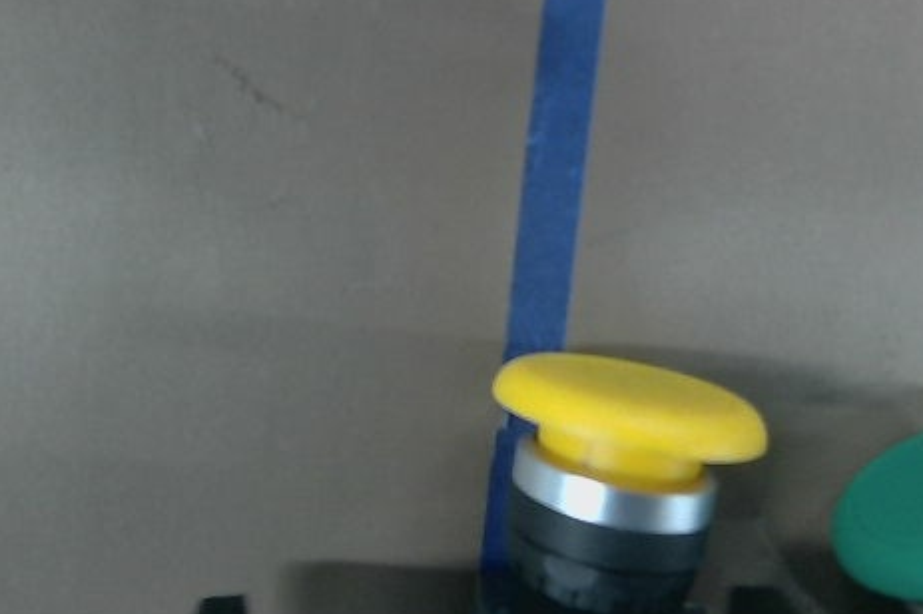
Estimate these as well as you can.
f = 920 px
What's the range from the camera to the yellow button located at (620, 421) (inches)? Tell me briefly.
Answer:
The yellow button located at (620, 421) lies at roughly 5 inches from the camera.
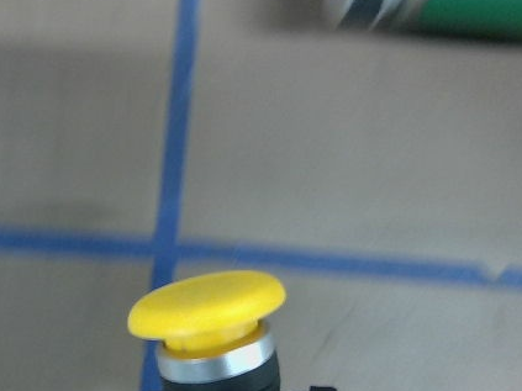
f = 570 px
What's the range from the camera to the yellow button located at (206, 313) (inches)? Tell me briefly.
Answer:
The yellow button located at (206, 313) lies at roughly 5 inches from the camera.
